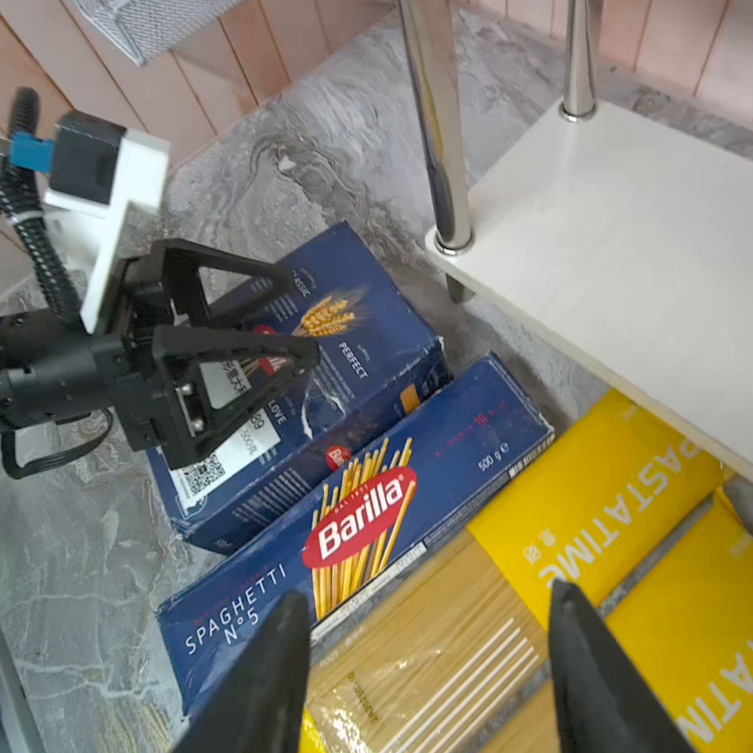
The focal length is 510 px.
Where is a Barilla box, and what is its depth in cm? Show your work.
Pixel: (410, 490)
Opposite edges: (310, 493), (382, 586)
Size in pixels = √((382 − 310)² + (586 − 493)²) = 118 px
Real size ≈ 7.3 cm
Distance = focal length × real size ÷ size in pixels = 510 × 7.3 ÷ 118 = 31.6 cm
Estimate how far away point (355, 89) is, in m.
0.599
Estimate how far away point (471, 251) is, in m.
0.374
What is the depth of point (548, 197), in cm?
38.7
